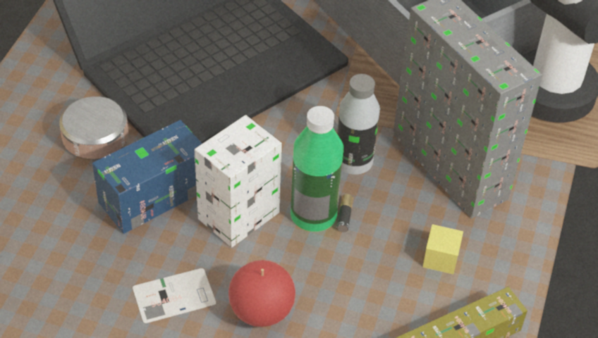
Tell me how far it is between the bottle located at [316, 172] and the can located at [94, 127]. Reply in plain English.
From the bottle located at [316, 172] to the can located at [94, 127] it is 0.32 metres.

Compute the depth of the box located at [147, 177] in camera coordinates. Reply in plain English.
The camera is separated from the box located at [147, 177] by 1.36 metres.

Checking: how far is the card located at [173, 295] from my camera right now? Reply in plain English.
The z-distance from the camera to the card located at [173, 295] is 1.34 metres.

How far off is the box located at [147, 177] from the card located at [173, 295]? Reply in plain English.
The card located at [173, 295] and the box located at [147, 177] are 0.14 metres apart.

